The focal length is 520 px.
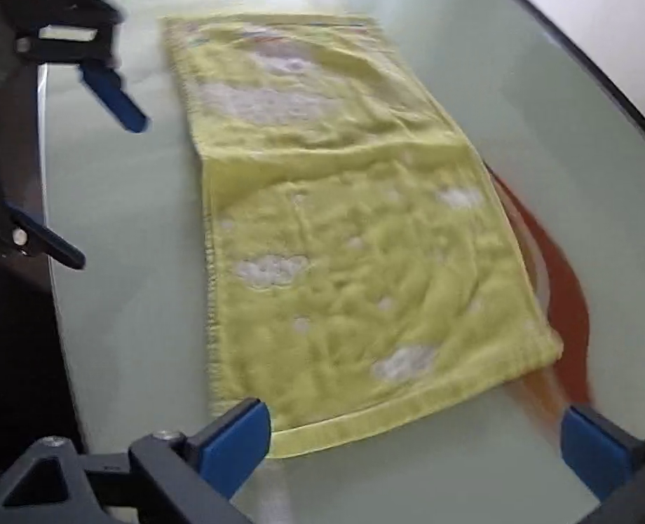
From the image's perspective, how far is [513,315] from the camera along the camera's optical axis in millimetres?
357

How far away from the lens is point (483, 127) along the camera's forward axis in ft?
1.595

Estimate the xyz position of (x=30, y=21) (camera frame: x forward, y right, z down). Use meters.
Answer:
(0.214, -0.154, -0.122)

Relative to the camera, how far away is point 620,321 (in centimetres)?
37.8

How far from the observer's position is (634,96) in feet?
5.097

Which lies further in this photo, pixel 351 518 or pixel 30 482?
pixel 351 518

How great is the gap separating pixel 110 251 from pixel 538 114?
1.502 ft

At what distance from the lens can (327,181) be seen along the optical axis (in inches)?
15.63

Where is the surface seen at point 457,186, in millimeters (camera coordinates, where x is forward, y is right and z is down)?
(425, 112, -64)

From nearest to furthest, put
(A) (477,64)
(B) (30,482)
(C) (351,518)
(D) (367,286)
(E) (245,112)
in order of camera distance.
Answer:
(B) (30,482) → (C) (351,518) → (D) (367,286) → (E) (245,112) → (A) (477,64)

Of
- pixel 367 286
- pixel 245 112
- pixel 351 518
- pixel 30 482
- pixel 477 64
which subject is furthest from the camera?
pixel 477 64

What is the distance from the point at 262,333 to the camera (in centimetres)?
31.2

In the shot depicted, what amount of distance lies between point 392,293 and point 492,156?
0.200 m

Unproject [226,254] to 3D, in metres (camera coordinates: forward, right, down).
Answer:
(0.340, -0.064, -0.005)

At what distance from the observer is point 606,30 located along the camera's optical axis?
5.215 feet

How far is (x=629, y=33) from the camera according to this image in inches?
59.10

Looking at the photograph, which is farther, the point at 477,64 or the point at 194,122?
the point at 477,64

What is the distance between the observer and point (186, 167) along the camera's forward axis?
376 millimetres

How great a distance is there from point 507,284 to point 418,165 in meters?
0.128

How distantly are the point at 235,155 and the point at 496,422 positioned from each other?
26.3 centimetres

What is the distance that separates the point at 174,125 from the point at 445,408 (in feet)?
0.966

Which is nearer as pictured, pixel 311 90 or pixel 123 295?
pixel 123 295

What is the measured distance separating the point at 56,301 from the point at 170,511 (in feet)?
0.883
